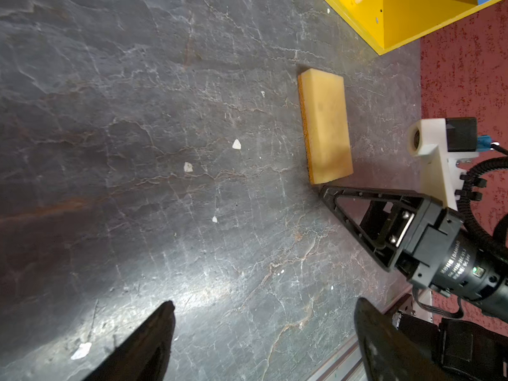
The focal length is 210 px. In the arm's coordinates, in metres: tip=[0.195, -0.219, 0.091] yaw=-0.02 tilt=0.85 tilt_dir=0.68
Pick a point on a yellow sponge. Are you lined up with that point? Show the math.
Yellow sponge: pixel (321, 85)
Going straight down, the gripper lands at: (185, 267)
Offset right in the image ≈ 0.141 m
Offset up in the image ≈ 0.167 m
Image right, in the arm's axes = (cos(yaw), sin(yaw)) = (cos(-0.02), sin(-0.02)) = (1.000, -0.020)
Image up, in the arm's axes = (-sin(yaw), cos(yaw)) = (0.020, 1.000)
Move = offset right · image right + offset up · image up = 0.141 · (1.000, -0.020) + 0.167 · (0.020, 1.000) = (0.144, 0.164) m
Target = tip + move = (0.195, -0.219) + (0.144, 0.164) = (0.339, -0.055) m
Distance to move = √(0.144² + 0.164²) = 0.218 m
Lined up (within 0.02 m)? 0.218 ≥ 0.02, so no
